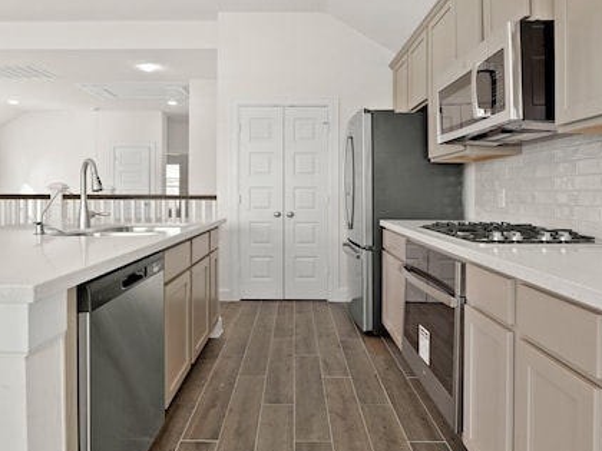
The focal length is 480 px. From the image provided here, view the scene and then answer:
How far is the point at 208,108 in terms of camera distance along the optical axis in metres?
6.64

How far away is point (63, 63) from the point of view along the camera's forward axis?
5590 mm

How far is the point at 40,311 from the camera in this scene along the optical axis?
1069mm

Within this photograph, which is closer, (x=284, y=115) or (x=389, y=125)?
(x=389, y=125)

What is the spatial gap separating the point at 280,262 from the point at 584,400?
13.1 feet

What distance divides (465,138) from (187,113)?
730cm

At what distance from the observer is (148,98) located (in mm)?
7587

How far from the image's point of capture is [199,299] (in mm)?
2959

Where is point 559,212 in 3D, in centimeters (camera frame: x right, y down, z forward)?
(122, -6, 226)

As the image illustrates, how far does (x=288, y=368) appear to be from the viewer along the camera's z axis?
116 inches

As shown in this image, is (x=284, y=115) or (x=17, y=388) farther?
(x=284, y=115)

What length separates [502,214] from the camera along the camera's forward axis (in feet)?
9.53

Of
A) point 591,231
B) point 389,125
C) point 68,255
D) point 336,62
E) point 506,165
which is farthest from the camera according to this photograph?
point 336,62

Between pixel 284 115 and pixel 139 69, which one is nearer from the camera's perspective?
pixel 284 115

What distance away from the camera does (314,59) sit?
16.1ft

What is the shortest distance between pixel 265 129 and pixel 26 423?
4.15 metres

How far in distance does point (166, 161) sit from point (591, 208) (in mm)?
8129

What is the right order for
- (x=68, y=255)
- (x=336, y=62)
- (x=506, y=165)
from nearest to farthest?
(x=68, y=255) < (x=506, y=165) < (x=336, y=62)

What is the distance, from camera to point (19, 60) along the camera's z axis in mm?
5507

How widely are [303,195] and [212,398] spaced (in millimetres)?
2789

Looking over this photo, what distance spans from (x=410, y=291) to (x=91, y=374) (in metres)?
1.75

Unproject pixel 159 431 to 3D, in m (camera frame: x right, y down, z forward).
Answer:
(-0.62, 0.90, 2.10)

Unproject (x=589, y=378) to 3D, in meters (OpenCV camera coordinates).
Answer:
(0.63, 0.34, 1.06)
